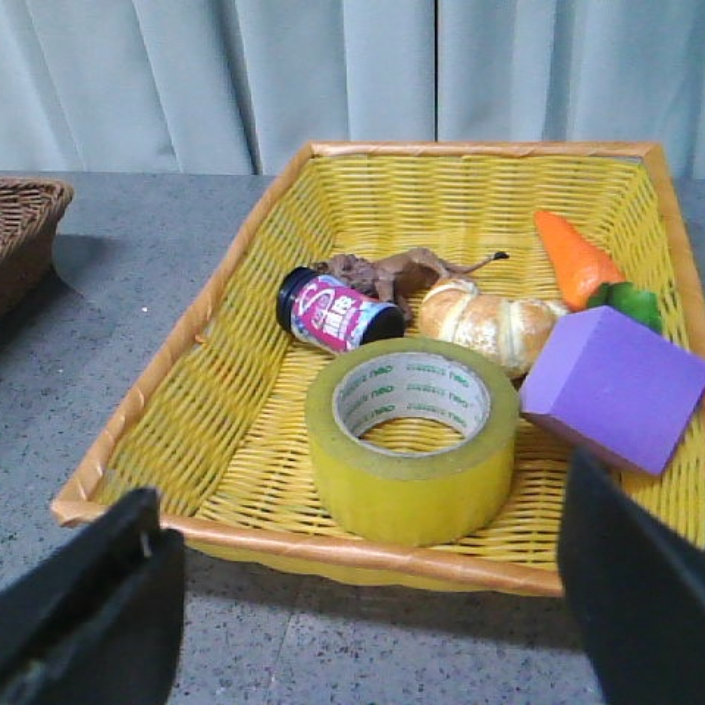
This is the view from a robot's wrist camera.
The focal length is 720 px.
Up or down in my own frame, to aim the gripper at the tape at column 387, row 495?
For pointing at the tape at column 387, row 495, the required vertical shift in the gripper frame is down.
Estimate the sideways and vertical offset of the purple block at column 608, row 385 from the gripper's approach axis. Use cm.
To center the purple block at column 608, row 385 on the tool axis, the gripper moves 11.6 cm to the right and 7.0 cm down.
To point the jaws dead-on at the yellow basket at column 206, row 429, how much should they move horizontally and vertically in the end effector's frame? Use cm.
The alignment correction needed for the yellow basket at column 206, row 429 in the gripper's own frame is 8.7 cm to the left and 12.3 cm down.
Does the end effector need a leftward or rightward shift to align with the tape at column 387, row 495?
Right, no doubt.
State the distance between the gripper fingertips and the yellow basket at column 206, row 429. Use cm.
30.6 cm in a straight line.
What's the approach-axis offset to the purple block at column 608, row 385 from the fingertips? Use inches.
8.4 in along the approach axis.
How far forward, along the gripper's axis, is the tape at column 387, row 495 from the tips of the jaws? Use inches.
It's 7.5 in.
